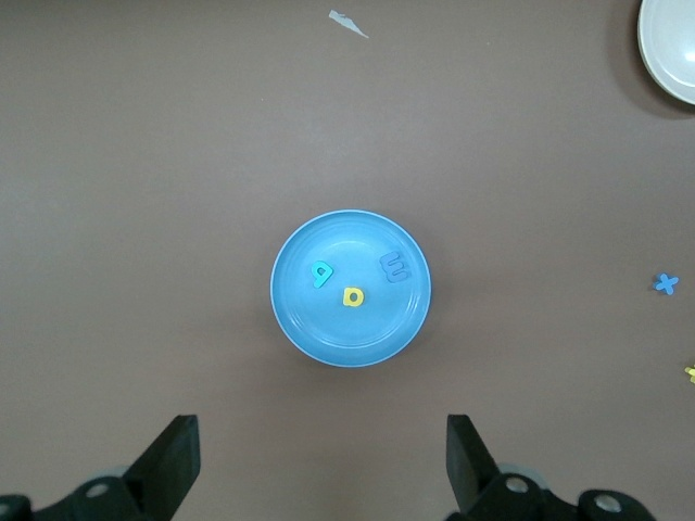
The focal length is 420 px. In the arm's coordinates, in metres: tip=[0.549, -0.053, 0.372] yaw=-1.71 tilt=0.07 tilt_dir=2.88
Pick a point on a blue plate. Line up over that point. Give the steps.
Blue plate: pixel (351, 284)
Spot straight below the gripper: (345, 268)
Offset right in the image ≈ 0.007 m
Offset up in the image ≈ -0.021 m
Image right, in the arm's axes = (cos(yaw), sin(yaw)) = (cos(-1.71), sin(-1.71)) = (-0.139, -0.990)
Image up, in the arm's axes = (-sin(yaw), cos(yaw)) = (0.990, -0.139)
Move = offset right * image right + offset up * image up = 0.007 * (-0.139, -0.990) + (-0.021) * (0.990, -0.139) = (-0.022, -0.004) m
New position = tip + move = (0.549, -0.053) + (-0.022, -0.004) = (0.527, -0.057) m
Length of the move = sqrt((-0.022)^2 + (-0.004)^2) = 0.022 m
Lined up before moving (within 0.02 m)? 0.022 >= 0.02, so no
